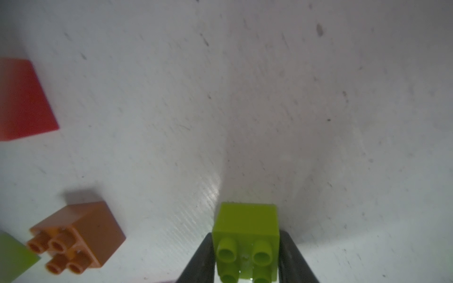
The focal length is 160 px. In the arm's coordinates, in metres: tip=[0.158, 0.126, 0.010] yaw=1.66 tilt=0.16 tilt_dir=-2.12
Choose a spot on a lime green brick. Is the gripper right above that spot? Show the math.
Lime green brick: at (245, 220)
Going straight down, the gripper lands at: (242, 237)
Offset right in the image ≈ 0.002 m
Offset up in the image ≈ 0.023 m
Image right, in the arm's axes = (cos(yaw), sin(yaw)) = (cos(1.66), sin(1.66)) = (-0.089, 0.996)
Image up, in the arm's axes = (-sin(yaw), cos(yaw)) = (-0.996, -0.089)
Move = offset right × image right + offset up × image up = 0.002 × (-0.089, 0.996) + 0.023 × (-0.996, -0.089) = (-0.023, 0.000) m
New position = tip + move = (0.158, 0.126) + (-0.023, 0.000) = (0.135, 0.126) m
Distance to move = √((-0.023)² + 0.000²) = 0.023 m
Lined up (within 0.02 m)? 0.023 ≥ 0.02, so no
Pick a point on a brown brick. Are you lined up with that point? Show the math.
Brown brick: at (80, 235)
Going straight down, the gripper lands at: (242, 237)
Offset right in the image ≈ -0.084 m
Offset up in the image ≈ 0.010 m
Image right, in the arm's axes = (cos(yaw), sin(yaw)) = (cos(1.66), sin(1.66)) = (-0.089, 0.996)
Image up, in the arm's axes = (-sin(yaw), cos(yaw)) = (-0.996, -0.089)
Move = offset right × image right + offset up × image up = -0.084 × (-0.089, 0.996) + 0.010 × (-0.996, -0.089) = (-0.002, -0.085) m
New position = tip + move = (0.158, 0.126) + (-0.002, -0.085) = (0.156, 0.041) m
Distance to move = √((-0.002)² + (-0.085)²) = 0.085 m
Lined up (within 0.02 m)? 0.085 ≥ 0.02, so no
